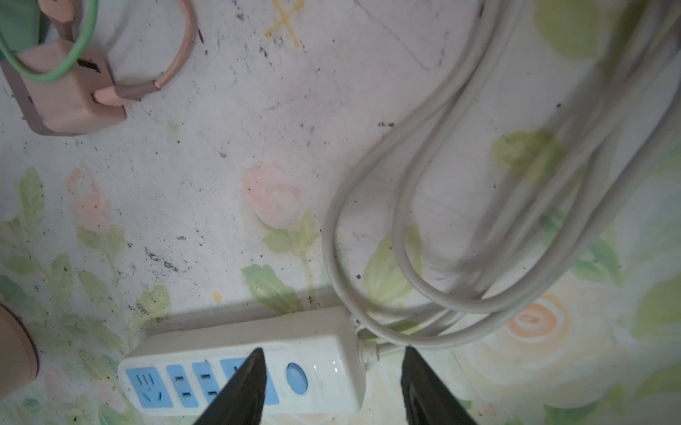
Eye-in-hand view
How far from the camera would you say the pink-brown plug at (x=66, y=88) is? Roughly is fine. That's 135 millimeters.
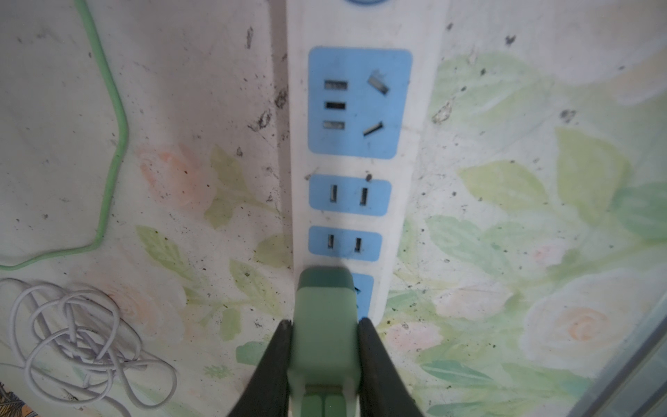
How far from the camera would you say the larger socket block at (x=358, y=103) is? Roughly is fine. That's 83 millimeters.
